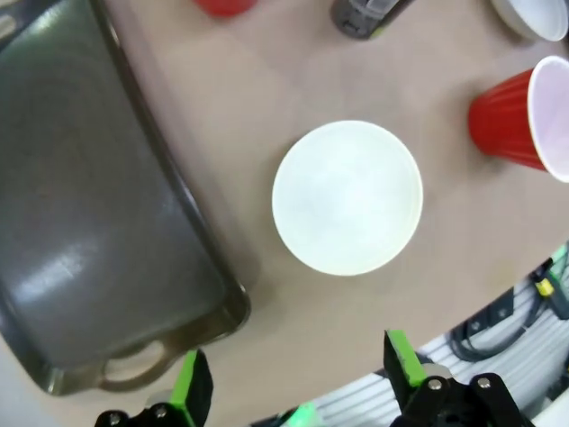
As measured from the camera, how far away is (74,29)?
226 millimetres

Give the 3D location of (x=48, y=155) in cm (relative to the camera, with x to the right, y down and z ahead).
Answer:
(-22.0, -5.5, 24.5)

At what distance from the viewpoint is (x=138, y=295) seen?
0.275 metres

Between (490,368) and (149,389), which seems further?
(490,368)

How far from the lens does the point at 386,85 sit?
26.3 cm

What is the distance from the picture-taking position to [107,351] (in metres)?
0.283

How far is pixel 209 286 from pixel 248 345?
0.072 m

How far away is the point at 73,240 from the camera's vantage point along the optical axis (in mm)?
260

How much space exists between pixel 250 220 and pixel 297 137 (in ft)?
0.261

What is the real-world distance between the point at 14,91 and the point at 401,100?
376 mm

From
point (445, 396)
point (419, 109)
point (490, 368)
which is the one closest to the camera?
point (445, 396)

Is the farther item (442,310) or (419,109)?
(442,310)

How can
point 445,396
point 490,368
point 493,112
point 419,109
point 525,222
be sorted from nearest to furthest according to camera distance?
point 445,396
point 493,112
point 419,109
point 525,222
point 490,368

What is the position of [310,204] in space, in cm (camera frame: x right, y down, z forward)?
(1.8, -0.6, 23.0)

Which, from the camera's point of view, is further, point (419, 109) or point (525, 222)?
point (525, 222)

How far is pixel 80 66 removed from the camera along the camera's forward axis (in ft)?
0.768

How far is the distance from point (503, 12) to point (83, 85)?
0.414m

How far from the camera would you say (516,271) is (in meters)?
0.310

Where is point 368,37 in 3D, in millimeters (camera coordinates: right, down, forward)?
(72, -150, 244)

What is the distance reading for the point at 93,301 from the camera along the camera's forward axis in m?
0.272

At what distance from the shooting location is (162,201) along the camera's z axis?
263 mm

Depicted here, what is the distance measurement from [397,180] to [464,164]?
10.6cm

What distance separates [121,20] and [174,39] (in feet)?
0.190
